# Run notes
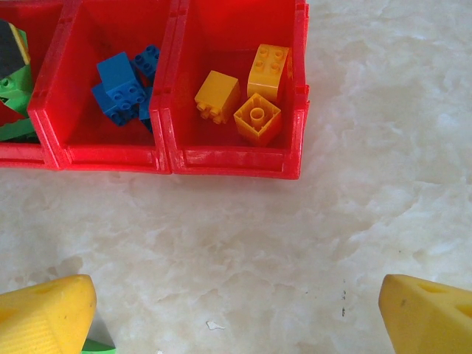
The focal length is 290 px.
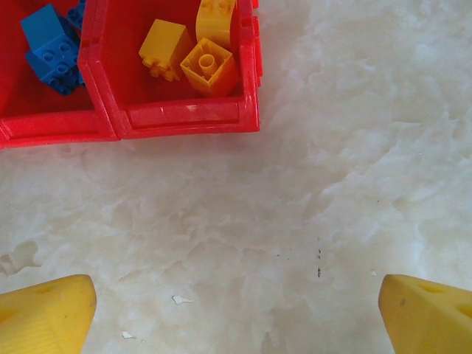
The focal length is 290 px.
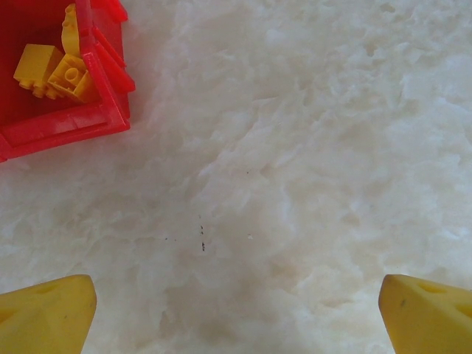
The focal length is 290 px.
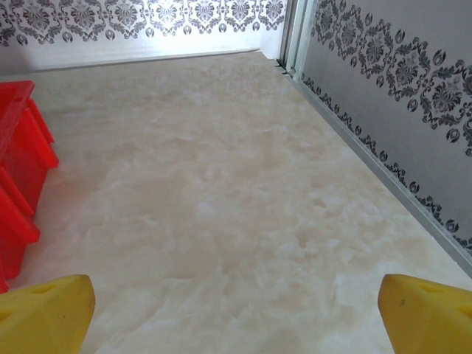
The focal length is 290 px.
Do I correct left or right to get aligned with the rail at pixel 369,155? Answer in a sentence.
Measured against the claw, the rail at pixel 369,155 lies right.
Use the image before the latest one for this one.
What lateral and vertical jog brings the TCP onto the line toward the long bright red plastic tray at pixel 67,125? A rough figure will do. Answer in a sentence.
To point right at the long bright red plastic tray at pixel 67,125, I need to shift 14 centimeters to the left and 1 centimeter up.
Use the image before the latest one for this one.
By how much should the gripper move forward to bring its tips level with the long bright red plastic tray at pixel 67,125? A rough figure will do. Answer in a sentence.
The approach-axis offset between the TCP and the long bright red plastic tray at pixel 67,125 is 17 centimeters.
